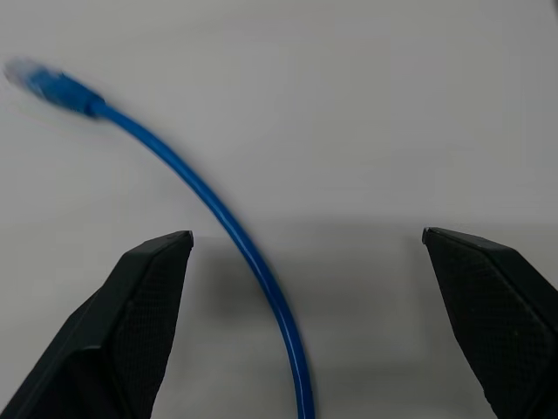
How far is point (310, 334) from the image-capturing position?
0.105 meters

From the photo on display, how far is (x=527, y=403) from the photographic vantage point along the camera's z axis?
0.197ft

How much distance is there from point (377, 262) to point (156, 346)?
0.069 m

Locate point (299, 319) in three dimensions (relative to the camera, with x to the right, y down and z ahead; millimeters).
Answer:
(7, 33, 106)

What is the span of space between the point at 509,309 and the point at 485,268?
1.0cm

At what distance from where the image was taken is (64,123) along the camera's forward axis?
13.1cm

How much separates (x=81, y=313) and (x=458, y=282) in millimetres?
83

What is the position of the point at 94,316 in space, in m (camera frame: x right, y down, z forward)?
(-0.032, 0.019, 0.060)

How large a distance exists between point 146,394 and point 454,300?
0.241 ft

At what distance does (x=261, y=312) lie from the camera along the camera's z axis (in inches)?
4.22

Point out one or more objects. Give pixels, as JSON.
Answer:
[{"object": "blue cable", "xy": [236, 240]}]

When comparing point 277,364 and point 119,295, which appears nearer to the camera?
point 119,295

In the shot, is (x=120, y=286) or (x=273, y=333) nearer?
(x=120, y=286)

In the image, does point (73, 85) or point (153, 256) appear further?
point (73, 85)

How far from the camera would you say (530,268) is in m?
0.069

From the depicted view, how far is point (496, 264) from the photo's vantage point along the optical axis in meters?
0.070

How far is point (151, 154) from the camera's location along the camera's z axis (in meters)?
0.126

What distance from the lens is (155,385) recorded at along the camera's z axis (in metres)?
0.073
